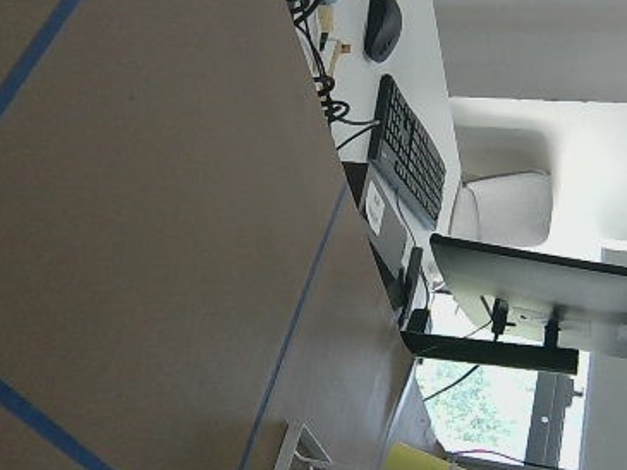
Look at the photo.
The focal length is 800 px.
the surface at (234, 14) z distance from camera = 0.601 m
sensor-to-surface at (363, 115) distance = 1.193 m
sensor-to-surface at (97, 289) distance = 0.479 m
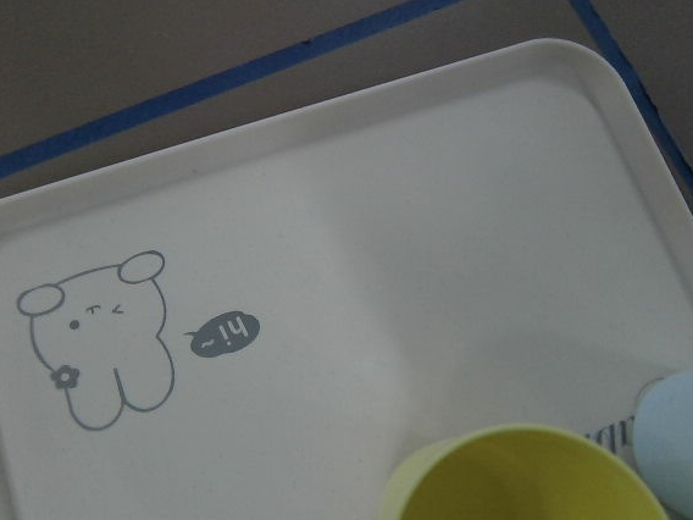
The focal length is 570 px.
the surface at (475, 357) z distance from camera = 0.237 m
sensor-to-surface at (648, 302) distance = 0.247 m
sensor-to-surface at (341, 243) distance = 0.244 m
